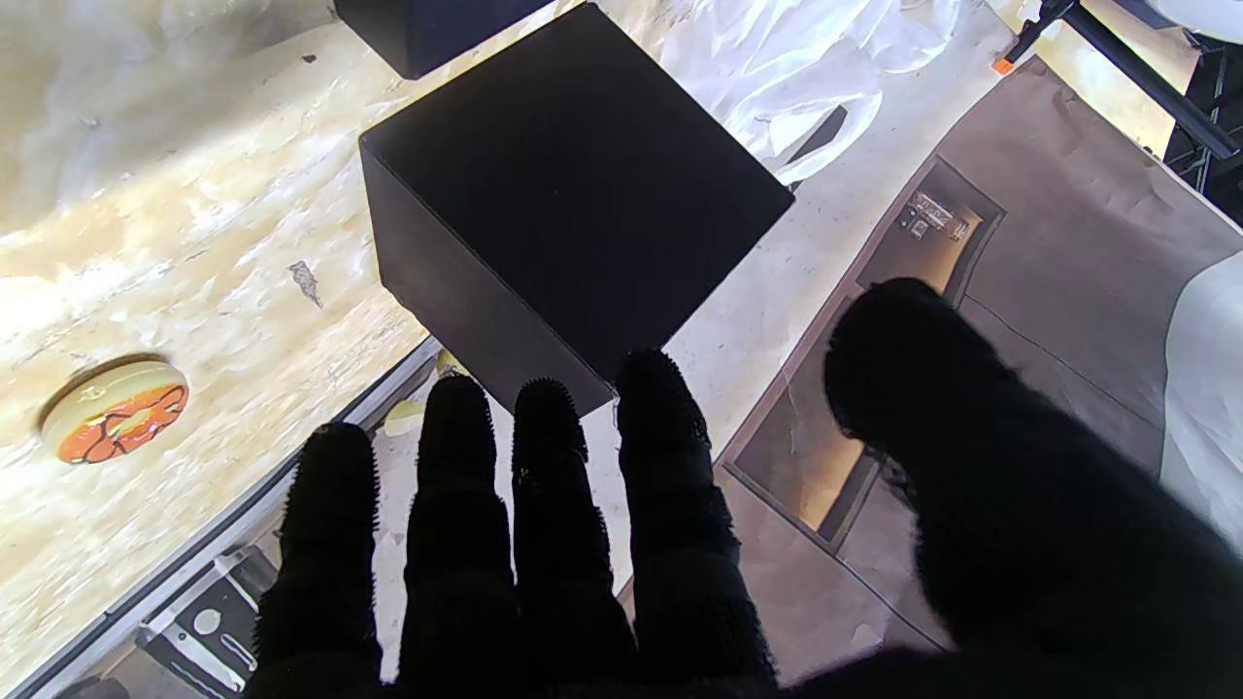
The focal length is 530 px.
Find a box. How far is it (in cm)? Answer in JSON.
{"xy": [573, 193], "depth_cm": 22.4}
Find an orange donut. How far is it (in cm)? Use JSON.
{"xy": [116, 421], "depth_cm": 19.9}
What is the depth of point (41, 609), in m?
0.309
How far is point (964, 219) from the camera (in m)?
0.828
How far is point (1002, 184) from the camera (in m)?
0.873
